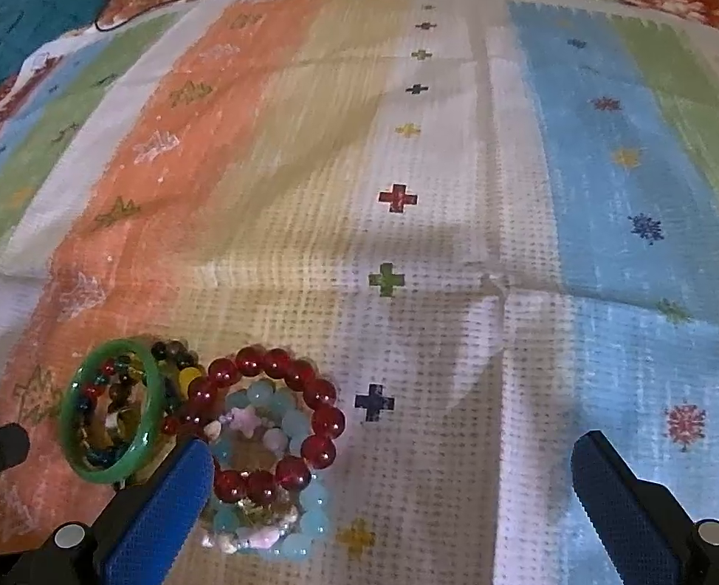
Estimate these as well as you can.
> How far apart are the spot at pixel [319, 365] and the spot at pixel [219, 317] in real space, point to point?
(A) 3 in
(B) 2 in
(B) 2 in
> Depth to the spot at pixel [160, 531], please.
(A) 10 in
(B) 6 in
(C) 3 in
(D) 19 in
(C) 3 in
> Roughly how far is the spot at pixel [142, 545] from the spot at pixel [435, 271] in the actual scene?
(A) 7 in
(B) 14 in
(A) 7 in
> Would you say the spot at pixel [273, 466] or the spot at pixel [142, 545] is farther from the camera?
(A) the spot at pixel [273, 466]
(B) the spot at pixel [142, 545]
(A) the spot at pixel [273, 466]
